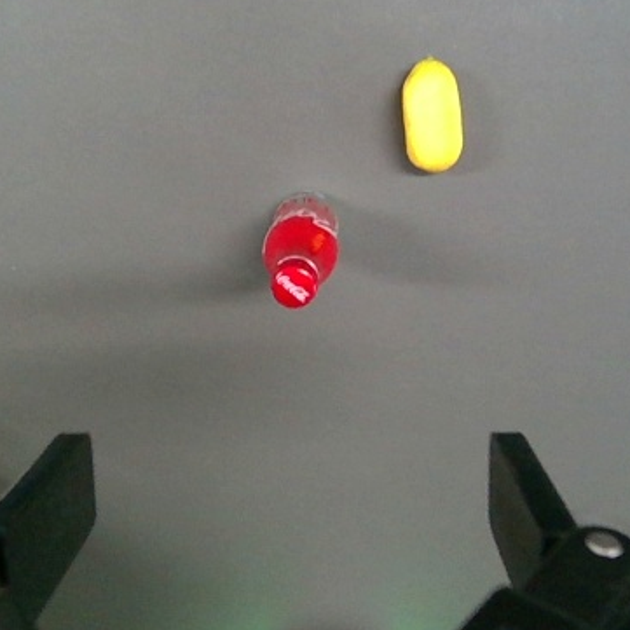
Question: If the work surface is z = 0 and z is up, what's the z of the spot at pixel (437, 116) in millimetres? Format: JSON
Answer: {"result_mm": 41}

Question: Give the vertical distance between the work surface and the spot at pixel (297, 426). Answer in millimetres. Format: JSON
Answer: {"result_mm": 0}

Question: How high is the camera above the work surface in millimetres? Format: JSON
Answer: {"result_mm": 564}

